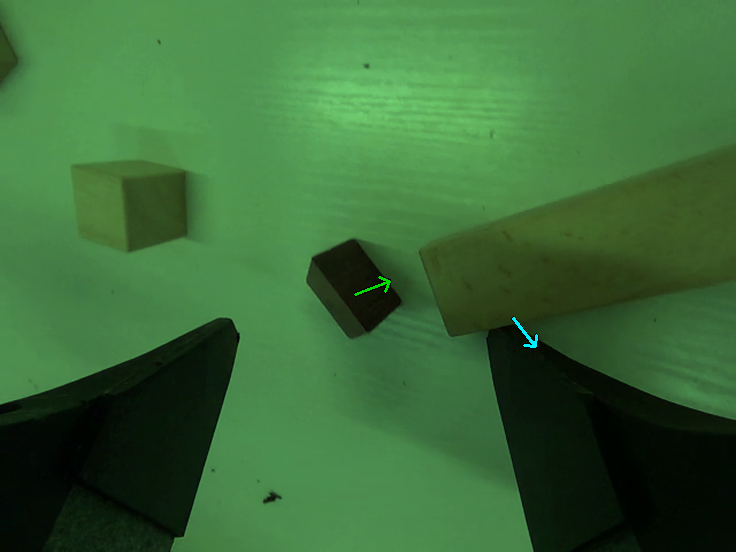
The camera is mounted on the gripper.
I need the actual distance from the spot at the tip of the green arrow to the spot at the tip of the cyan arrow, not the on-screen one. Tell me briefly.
approx 61 millimetres
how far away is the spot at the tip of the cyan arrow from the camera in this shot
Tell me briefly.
About 115 millimetres.
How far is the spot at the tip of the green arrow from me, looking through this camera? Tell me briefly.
Maybe 162 millimetres.
